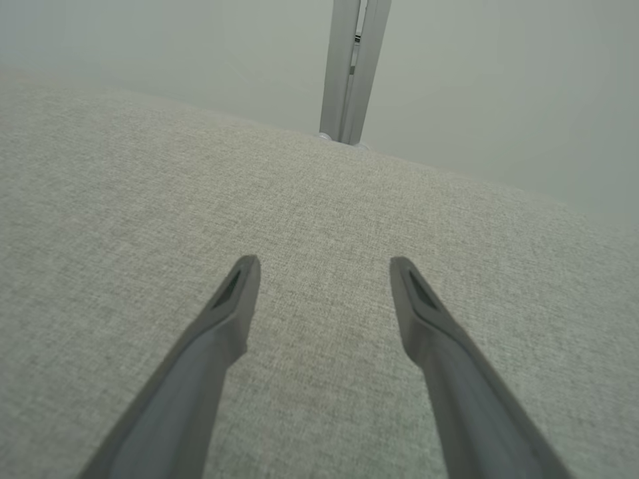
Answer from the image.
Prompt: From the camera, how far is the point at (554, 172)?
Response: Approximately 513 millimetres.

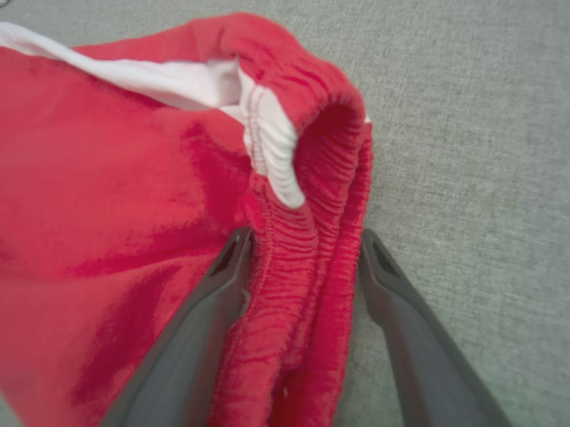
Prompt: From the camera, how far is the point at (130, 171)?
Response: Approximately 117 millimetres.

